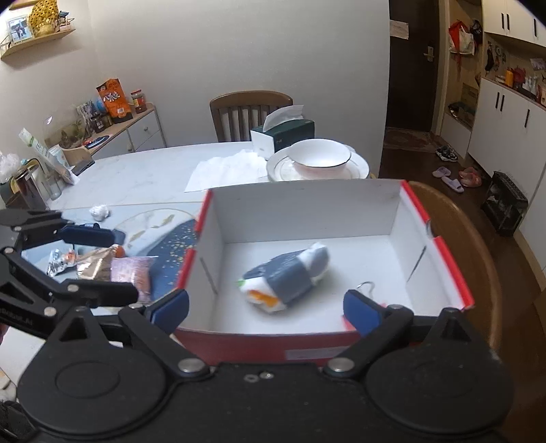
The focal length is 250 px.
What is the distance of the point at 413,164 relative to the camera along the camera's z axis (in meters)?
2.005

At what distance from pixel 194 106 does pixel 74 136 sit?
0.687 meters

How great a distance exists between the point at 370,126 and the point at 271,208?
1.164 meters

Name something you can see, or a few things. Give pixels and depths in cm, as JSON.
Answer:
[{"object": "blue placemat", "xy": [170, 245], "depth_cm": 43.1}, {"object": "chair", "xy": [250, 113], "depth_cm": 126.3}, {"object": "blue-and-white packet", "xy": [286, 276], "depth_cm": 28.0}, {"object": "crumpled paper ball", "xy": [100, 211], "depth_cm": 50.0}, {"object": "tissue box", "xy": [283, 131], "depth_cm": 56.7}]

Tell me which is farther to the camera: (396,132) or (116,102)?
(396,132)

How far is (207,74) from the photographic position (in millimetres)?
1136

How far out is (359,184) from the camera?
335mm

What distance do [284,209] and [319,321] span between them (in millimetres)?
164

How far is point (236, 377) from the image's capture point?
5.2 centimetres

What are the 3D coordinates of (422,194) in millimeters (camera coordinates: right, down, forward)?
(328, -81, 460)

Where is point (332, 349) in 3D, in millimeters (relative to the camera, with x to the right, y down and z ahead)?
(58, 104, 206)

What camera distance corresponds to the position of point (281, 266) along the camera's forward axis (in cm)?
28.7

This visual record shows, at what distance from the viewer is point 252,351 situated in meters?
0.210

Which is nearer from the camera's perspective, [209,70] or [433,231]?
[433,231]

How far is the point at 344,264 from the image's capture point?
0.363 m

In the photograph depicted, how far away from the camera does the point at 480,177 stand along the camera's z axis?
1.683 meters

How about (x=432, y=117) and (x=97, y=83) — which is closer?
(x=97, y=83)

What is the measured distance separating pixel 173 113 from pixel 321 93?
33.48 inches
